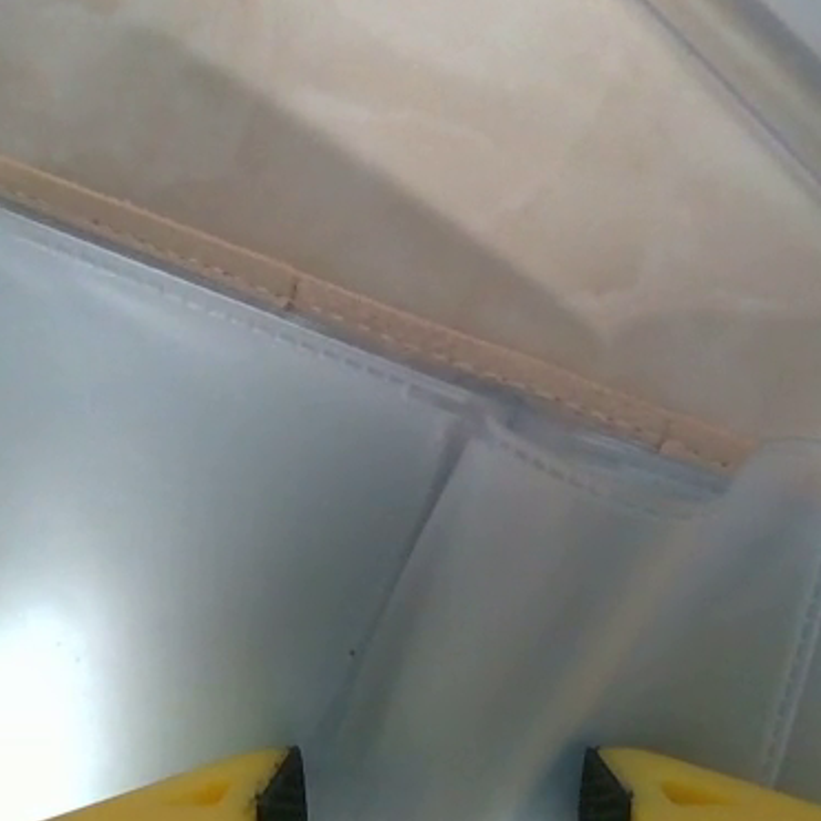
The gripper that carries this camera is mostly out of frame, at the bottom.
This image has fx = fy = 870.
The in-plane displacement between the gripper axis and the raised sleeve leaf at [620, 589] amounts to 1.8 cm right and 2.0 cm up.
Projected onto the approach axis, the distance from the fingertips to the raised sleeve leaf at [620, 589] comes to 0.8 cm.
